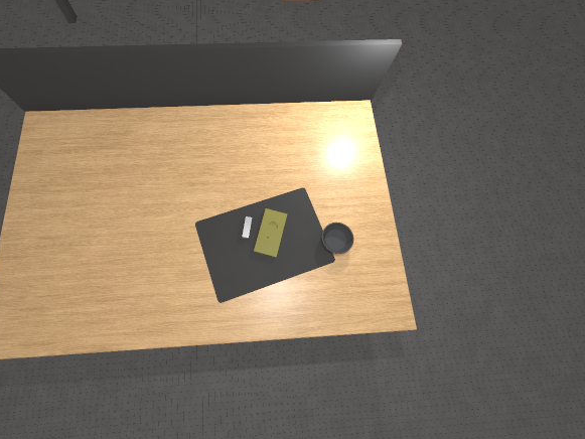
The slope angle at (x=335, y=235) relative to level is 2 deg.
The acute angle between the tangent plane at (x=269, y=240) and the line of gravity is 90 deg.
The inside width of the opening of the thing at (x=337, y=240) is 99mm.
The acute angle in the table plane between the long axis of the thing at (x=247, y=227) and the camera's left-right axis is 83 deg.
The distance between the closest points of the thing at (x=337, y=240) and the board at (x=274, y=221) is 129mm.
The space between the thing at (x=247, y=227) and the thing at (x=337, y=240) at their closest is 241mm.
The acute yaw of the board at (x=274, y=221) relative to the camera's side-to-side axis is 77 deg.
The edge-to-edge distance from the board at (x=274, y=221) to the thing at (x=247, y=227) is 28mm.
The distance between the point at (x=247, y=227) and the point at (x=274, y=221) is 95mm.
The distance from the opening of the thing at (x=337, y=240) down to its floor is 29mm.
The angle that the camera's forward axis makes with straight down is 18 deg.
